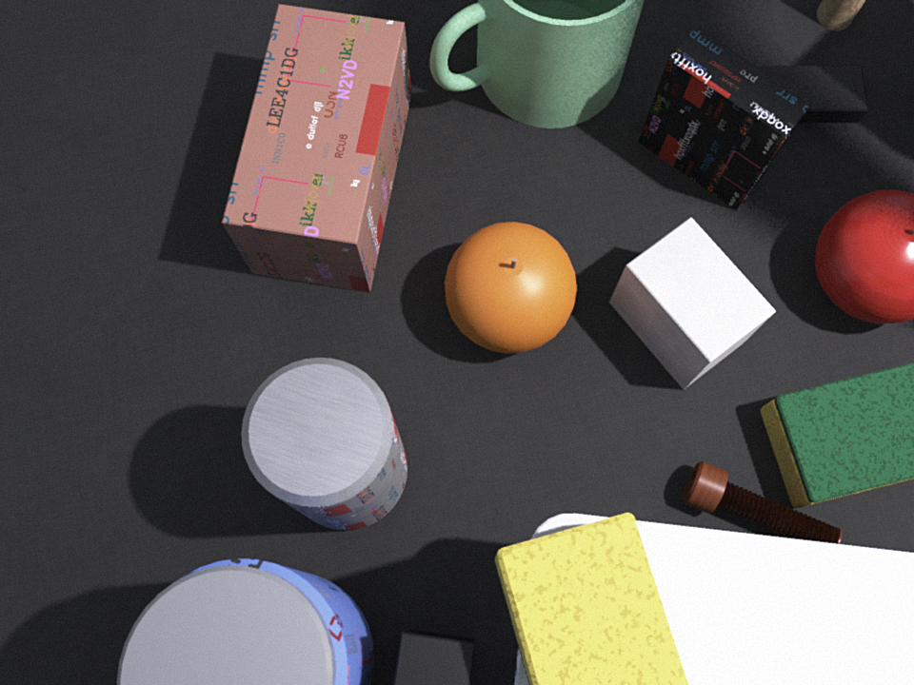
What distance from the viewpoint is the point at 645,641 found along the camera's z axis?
1.223ft

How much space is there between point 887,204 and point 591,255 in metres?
0.16

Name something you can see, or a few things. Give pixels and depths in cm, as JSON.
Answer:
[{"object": "can", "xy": [326, 443], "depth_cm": 41.0}]

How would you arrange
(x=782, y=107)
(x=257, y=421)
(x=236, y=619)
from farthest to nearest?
(x=782, y=107) > (x=257, y=421) > (x=236, y=619)

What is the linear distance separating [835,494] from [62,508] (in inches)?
16.28

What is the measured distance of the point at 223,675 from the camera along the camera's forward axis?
36.2cm

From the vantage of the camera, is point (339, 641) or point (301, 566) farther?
point (301, 566)

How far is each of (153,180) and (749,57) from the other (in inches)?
14.86

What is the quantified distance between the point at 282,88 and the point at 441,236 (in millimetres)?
125

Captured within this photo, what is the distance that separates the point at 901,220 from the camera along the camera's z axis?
0.50 metres

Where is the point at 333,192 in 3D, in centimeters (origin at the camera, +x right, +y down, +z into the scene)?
(-6.4, -7.7, 49.2)

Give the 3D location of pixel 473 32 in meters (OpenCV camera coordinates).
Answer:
(0.011, -0.197, 0.606)

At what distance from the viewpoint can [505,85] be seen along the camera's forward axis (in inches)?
22.04

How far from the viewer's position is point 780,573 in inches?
16.44

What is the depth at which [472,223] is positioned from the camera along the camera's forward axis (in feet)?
1.87

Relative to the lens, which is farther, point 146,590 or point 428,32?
point 428,32

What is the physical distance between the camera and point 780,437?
0.51 m

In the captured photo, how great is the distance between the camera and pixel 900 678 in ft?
1.33
